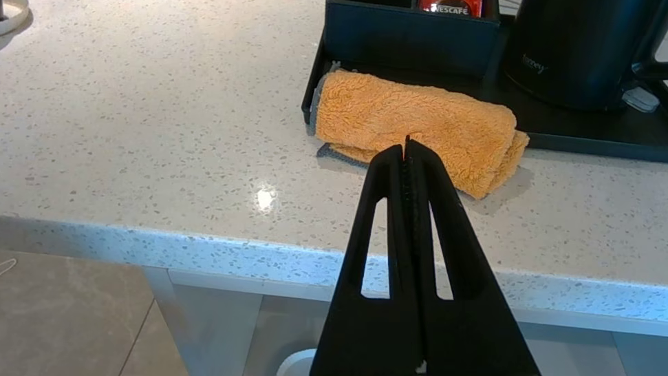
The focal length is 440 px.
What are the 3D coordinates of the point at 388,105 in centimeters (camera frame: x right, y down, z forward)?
(3.8, -5.9, 31.4)

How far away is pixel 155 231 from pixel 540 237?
0.834 feet

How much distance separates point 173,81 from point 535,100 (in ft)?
1.087

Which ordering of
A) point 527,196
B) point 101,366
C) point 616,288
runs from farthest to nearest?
point 101,366 → point 527,196 → point 616,288

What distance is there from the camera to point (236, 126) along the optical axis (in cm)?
36.1

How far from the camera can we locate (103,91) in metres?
0.385

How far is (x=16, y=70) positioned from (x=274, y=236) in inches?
11.43

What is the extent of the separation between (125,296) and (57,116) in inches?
36.87

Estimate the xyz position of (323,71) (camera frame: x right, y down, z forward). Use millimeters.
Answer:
(-10, -110, 417)

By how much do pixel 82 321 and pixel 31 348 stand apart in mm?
107

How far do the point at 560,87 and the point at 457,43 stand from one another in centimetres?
10.2

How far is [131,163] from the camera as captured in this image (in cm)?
32.8

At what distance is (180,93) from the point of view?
1.276ft

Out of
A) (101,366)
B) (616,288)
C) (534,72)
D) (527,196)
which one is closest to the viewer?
(616,288)

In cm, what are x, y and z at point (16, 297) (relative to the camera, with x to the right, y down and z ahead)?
(-77.8, 26.7, 115.8)

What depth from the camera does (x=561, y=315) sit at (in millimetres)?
300

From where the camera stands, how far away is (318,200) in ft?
1.014

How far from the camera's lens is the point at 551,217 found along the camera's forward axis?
1.025ft

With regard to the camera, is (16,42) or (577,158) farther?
(16,42)

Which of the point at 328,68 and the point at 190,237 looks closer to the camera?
the point at 190,237

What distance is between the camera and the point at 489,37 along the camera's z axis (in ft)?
1.307

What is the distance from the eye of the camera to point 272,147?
34.5cm

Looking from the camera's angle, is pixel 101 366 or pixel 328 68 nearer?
pixel 328 68
